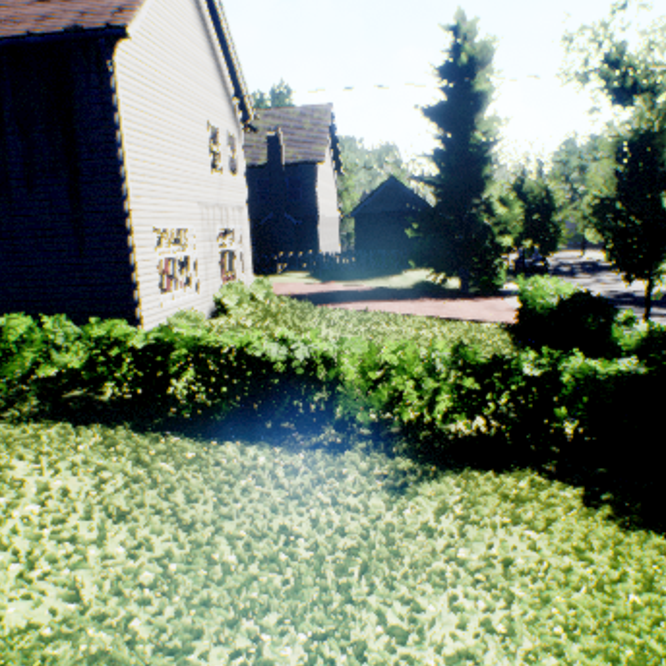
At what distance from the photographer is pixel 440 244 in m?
34.0

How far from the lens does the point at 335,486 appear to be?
26.7ft

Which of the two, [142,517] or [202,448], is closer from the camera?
[142,517]

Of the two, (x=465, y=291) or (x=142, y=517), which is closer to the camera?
(x=142, y=517)

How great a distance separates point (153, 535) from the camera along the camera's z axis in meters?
6.65

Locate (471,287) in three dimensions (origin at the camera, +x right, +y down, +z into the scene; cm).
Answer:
(834, -270, 3749)

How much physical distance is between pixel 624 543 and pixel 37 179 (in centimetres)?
1397

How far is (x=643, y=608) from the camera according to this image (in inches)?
232

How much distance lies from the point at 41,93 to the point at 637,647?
49.6 feet

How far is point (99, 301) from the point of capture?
1482cm

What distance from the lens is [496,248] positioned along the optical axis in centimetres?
3422

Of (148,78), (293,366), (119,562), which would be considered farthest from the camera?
(148,78)

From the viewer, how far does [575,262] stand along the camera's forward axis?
57950 mm

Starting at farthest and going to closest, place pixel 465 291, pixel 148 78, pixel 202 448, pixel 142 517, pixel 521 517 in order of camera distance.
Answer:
pixel 465 291
pixel 148 78
pixel 202 448
pixel 521 517
pixel 142 517

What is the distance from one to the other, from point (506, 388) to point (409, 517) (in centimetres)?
336

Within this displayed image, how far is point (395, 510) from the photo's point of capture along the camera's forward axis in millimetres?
7649

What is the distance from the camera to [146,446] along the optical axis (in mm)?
9171

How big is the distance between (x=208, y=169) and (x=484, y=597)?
16.8m

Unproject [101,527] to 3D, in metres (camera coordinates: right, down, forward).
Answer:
(-2.51, 2.12, 6.65)

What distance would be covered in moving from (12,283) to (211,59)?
10.1 metres

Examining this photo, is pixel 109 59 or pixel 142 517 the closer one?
pixel 142 517

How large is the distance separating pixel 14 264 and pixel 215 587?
1201 centimetres

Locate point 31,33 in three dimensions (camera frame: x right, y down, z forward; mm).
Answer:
(-6539, -6475, 13734)
